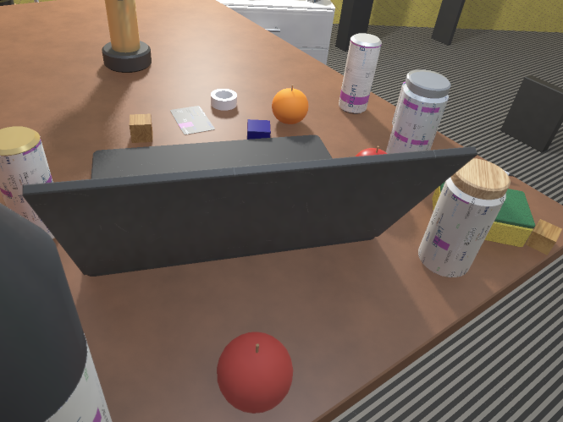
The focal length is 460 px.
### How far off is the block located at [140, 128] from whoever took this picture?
Somewhere near 69.9 cm.

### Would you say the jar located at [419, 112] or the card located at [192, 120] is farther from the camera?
The card lies farther out.

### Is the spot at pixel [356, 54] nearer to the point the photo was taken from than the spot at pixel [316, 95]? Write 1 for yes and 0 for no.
1

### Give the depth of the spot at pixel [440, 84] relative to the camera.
The camera is 64.4 cm from the spot at pixel [440, 84].

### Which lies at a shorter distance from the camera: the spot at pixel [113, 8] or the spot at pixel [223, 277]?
The nearer one is the spot at pixel [223, 277].

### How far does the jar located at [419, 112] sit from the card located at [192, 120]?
Looks like 37.2 cm.

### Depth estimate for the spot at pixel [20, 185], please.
Somewhere near 47.6 cm.

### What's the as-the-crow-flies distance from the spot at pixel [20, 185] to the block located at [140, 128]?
approx 25.1 cm

